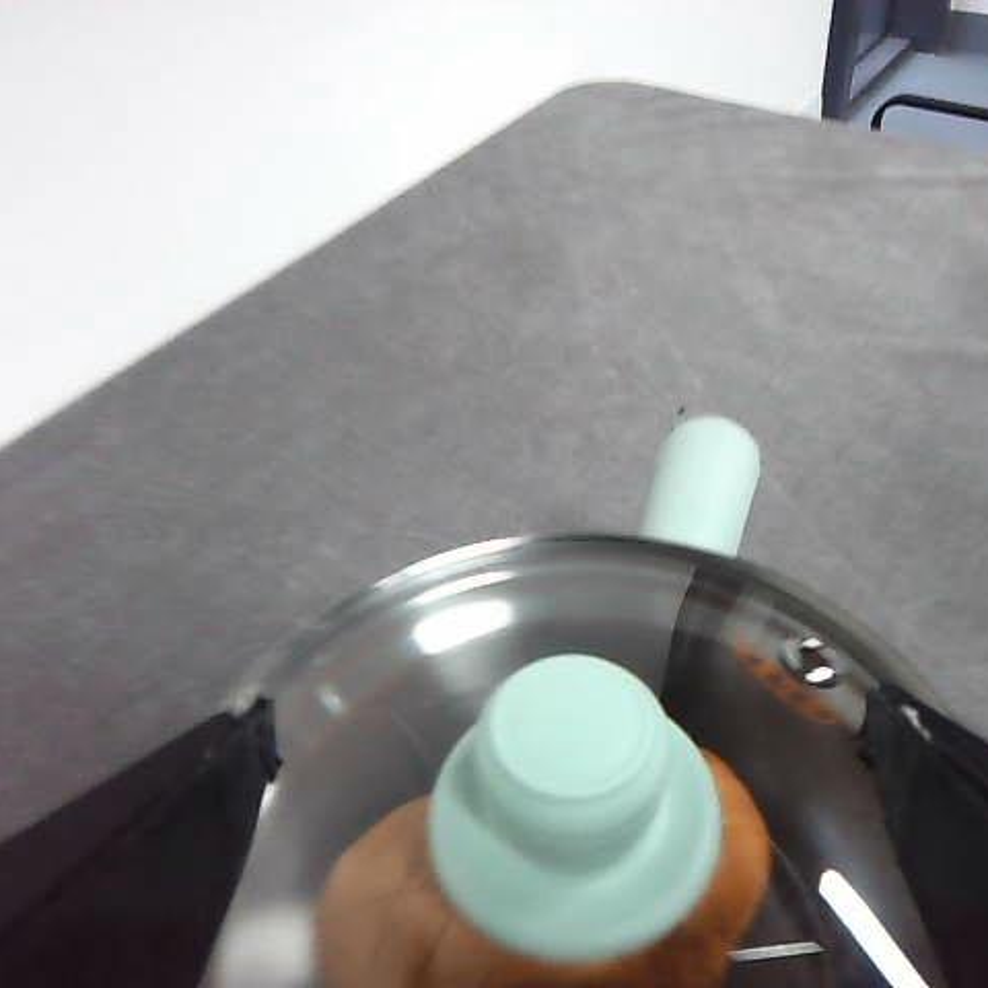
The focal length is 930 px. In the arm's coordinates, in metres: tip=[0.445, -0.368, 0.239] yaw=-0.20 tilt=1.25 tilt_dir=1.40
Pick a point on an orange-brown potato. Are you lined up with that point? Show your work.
Orange-brown potato: pixel (387, 927)
Spot straight below the gripper: (594, 816)
Gap right in the picture ~ -0.041 m
Gap up in the picture ~ 0.005 m, ignoring height (the point only appears below the landing spot because of the viewpoint)
Picture right, in the arm's axes = (cos(yaw), sin(yaw)) = (cos(-0.20), sin(-0.20)) = (0.980, -0.199)
Picture up, in the arm's axes = (-sin(yaw), cos(yaw)) = (0.199, 0.980)
Move = gap right * picture right + gap up * picture up = -0.041 * (0.980, -0.199) + 0.005 * (0.199, 0.980) = (-0.039, 0.013) m
Goal = tip + move = (0.445, -0.368) + (-0.039, 0.013) = (0.406, -0.355) m
Distance to move = sqrt((-0.039)**2 + 0.013**2) = 0.041 m
Lined up (within 0.02 m)? 0.041 >= 0.02, so no
